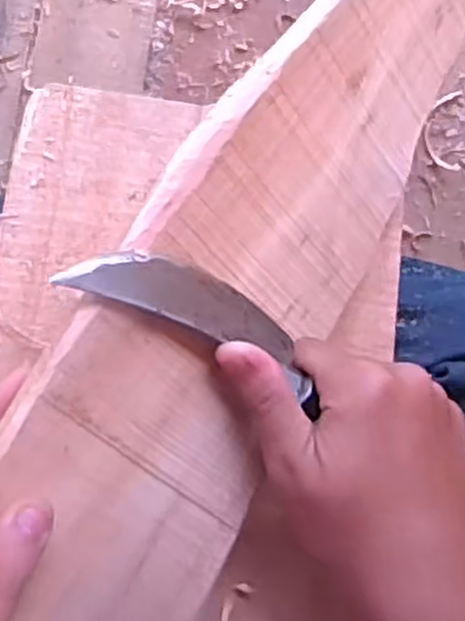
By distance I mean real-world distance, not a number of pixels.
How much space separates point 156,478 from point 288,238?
0.11 m

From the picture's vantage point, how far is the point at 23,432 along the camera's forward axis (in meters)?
0.26

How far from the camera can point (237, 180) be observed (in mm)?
313

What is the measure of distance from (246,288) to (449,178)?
0.33 metres

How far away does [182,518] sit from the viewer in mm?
319

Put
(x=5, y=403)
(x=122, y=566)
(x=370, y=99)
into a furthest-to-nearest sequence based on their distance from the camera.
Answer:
(x=370, y=99) > (x=122, y=566) > (x=5, y=403)

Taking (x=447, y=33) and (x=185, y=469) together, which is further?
(x=447, y=33)

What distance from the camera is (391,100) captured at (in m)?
0.38

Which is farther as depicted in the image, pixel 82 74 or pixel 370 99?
pixel 82 74

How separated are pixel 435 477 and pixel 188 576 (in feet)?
0.34

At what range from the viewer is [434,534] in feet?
1.01

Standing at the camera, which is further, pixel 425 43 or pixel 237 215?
pixel 425 43

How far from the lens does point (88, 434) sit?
0.28 metres

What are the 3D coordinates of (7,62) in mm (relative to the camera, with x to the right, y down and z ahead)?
(-164, -180, 554)

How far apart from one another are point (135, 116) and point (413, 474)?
21.0cm

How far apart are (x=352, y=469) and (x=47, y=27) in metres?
0.41

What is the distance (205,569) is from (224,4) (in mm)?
408

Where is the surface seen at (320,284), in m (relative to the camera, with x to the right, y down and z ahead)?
(0.041, -0.013, 0.360)

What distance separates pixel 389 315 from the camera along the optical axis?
0.41 metres

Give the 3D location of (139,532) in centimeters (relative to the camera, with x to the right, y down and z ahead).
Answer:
(-3.4, 8.1, 30.4)

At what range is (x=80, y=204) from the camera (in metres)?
0.38

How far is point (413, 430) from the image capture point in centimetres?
31.0

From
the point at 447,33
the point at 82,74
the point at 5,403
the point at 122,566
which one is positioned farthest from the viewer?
the point at 82,74
